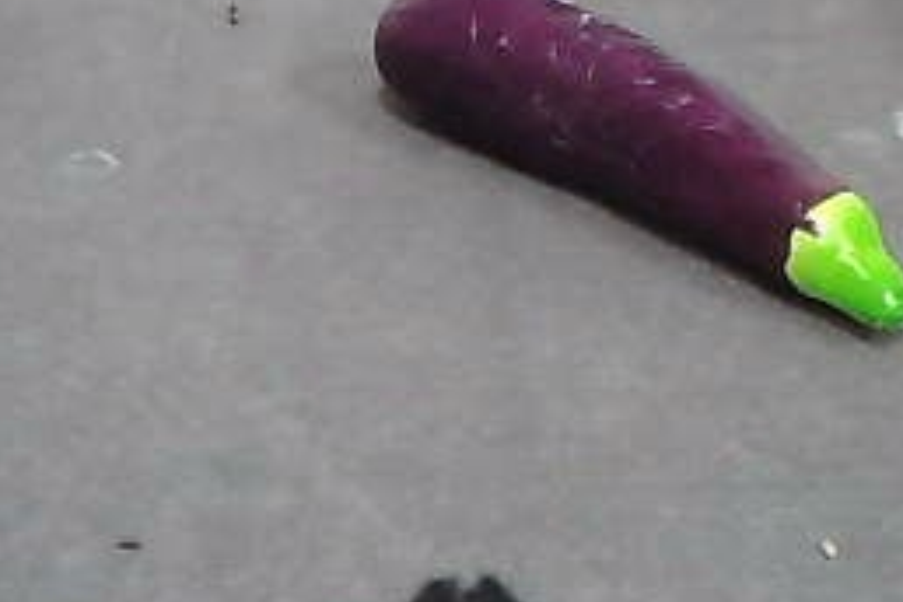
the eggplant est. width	0.04 m.
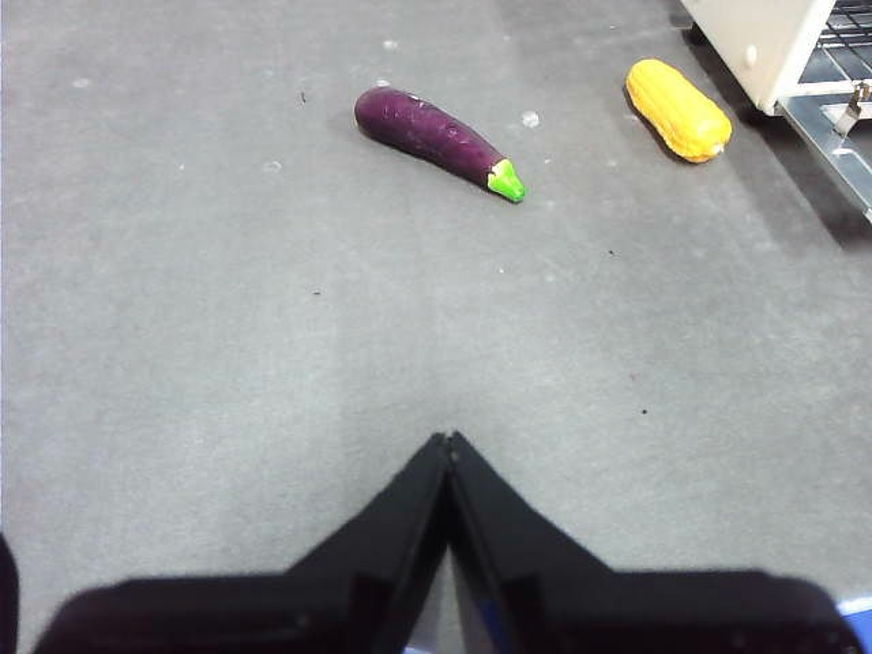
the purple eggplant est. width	0.04 m.
